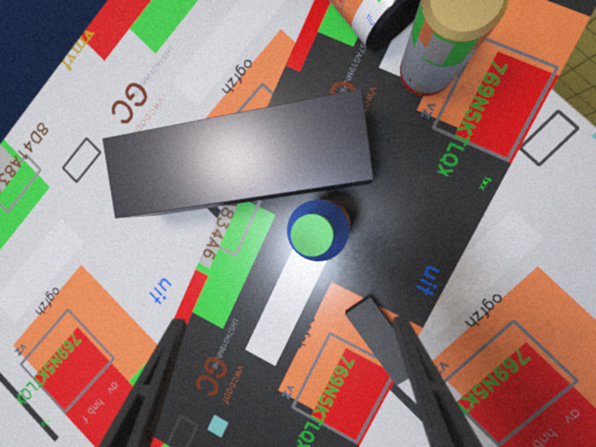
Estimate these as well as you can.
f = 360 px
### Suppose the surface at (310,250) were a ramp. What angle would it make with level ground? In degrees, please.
0

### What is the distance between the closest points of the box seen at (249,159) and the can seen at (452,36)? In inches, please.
1.9

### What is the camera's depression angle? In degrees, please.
80

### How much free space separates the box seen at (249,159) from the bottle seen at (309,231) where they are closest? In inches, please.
0.4

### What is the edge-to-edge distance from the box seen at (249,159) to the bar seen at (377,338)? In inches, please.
4.5

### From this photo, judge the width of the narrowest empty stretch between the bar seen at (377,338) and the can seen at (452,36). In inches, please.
8.2

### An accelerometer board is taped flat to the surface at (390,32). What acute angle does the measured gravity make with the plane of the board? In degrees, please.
0

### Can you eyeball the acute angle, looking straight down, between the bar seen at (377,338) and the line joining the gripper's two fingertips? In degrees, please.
54

